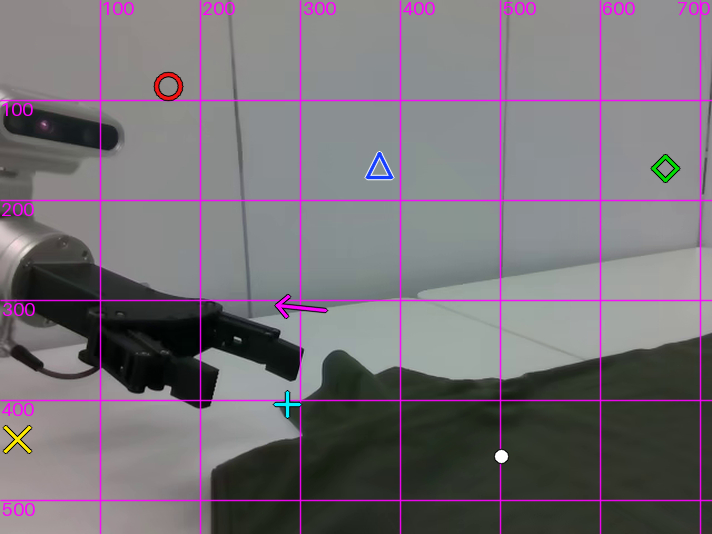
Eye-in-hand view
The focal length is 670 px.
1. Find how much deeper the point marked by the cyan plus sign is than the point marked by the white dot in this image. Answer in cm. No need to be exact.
The point marked by the cyan plus sign is farther by 11 centimeters.
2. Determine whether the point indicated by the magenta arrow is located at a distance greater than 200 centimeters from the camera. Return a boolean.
false
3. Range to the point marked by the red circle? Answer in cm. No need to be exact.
Maybe 78 centimeters.
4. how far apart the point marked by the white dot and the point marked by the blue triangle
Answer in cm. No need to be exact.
I get 55 centimeters.
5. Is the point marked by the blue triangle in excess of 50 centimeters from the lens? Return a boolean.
true
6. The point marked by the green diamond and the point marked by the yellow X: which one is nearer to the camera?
the point marked by the yellow X
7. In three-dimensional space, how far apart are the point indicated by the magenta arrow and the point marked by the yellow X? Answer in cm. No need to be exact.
It's about 41 centimeters.
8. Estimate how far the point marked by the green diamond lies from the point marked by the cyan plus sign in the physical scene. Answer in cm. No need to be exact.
That's roughly 85 centimeters.
